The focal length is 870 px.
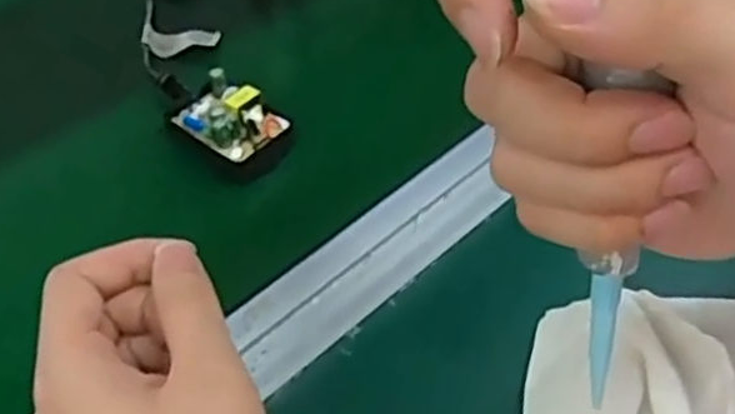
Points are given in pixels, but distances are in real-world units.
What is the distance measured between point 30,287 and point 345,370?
19.1 centimetres

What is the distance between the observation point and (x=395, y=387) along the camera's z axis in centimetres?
38.5

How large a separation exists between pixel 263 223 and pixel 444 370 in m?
0.132

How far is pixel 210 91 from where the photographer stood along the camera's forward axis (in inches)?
17.90

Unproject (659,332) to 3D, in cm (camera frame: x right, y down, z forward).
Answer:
(11.5, 4.9, 34.1)

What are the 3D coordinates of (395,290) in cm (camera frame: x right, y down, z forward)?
(1.3, 3.8, 39.7)

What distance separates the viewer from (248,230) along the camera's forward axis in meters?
0.466

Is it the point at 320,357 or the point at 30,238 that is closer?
the point at 320,357

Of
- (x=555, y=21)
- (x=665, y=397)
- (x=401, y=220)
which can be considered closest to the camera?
(x=555, y=21)

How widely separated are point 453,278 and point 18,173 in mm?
233

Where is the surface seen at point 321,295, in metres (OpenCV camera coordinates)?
(-0.021, 0.040, 0.398)

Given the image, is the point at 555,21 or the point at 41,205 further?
the point at 41,205

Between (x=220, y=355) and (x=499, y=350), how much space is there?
0.153 m

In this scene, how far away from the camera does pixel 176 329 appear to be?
0.300 meters

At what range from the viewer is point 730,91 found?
7.42 inches

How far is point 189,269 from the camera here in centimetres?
32.2

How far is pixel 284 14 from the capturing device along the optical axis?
0.526 metres

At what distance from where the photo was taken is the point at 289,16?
525mm

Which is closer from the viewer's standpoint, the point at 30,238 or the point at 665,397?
the point at 665,397

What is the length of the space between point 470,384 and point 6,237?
25.1 centimetres

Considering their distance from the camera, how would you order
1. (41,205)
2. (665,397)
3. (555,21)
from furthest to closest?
(41,205)
(665,397)
(555,21)

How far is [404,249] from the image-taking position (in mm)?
410

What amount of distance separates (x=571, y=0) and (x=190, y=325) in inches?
7.04
